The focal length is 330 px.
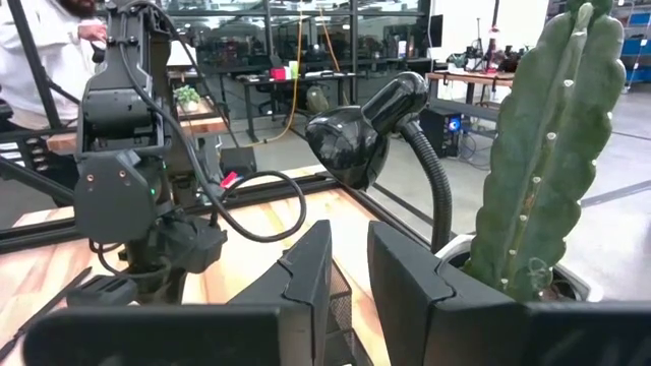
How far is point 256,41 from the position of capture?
13.400 ft

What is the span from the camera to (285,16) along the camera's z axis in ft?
13.57

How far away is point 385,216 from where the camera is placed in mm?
659

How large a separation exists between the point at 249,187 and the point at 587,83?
69.7cm

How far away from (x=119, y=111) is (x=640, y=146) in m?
5.04

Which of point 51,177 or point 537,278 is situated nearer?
point 537,278

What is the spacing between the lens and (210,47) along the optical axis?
3985mm

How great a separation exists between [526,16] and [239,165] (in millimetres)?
3531

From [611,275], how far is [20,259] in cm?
240.4

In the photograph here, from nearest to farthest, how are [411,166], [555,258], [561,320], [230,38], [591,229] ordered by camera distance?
[561,320] → [555,258] → [591,229] → [411,166] → [230,38]

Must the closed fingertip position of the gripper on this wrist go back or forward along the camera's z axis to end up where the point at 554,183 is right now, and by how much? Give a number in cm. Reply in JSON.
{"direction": "forward", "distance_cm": 12.1}

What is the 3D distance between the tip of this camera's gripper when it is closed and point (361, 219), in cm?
57.8

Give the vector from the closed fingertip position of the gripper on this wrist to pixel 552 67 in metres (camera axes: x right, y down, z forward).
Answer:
(0.140, -0.092, 0.106)

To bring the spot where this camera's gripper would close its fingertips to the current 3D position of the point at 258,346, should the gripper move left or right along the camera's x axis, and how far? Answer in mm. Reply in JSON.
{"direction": "left", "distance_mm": 17}

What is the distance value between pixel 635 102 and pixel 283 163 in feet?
19.42

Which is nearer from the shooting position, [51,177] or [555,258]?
[555,258]

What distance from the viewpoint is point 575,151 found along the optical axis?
0.22 metres

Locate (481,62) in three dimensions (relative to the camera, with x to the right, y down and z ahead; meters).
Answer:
(1.656, -1.231, 3.447)

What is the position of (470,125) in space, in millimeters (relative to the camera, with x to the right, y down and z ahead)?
(1552, -575, 3488)

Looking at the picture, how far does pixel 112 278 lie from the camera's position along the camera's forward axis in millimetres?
304

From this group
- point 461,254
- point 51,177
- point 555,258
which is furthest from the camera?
point 51,177

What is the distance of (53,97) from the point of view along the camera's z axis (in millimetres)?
1481

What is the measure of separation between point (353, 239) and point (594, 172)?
1.395ft

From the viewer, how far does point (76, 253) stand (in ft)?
1.93

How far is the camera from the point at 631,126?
172.94 inches

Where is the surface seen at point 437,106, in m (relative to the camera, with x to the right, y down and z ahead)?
(1.192, -0.769, 3.448)

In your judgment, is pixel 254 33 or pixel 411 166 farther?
pixel 254 33
